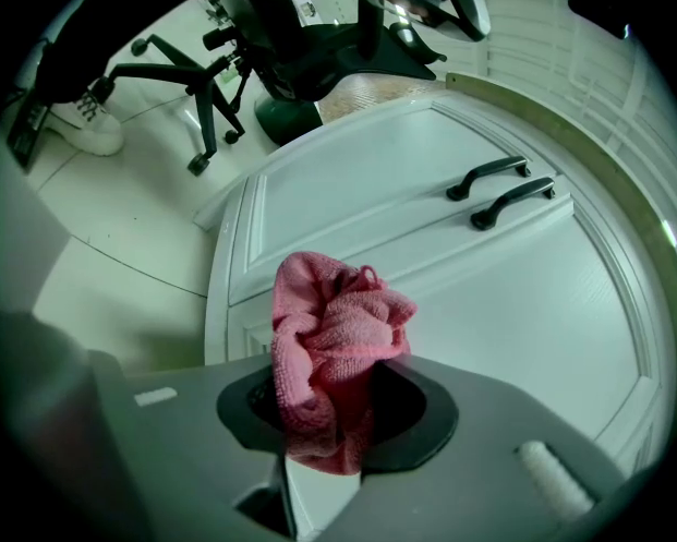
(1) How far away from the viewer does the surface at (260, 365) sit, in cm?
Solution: About 7.1cm.
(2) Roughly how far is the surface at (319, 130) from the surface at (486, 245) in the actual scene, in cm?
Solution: About 35.9cm.
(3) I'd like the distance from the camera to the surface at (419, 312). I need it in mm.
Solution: About 105mm.
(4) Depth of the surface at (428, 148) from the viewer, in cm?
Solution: About 16.4cm.
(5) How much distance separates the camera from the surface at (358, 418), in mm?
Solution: About 72mm.
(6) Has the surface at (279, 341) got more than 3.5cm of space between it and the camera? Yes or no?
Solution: Yes.
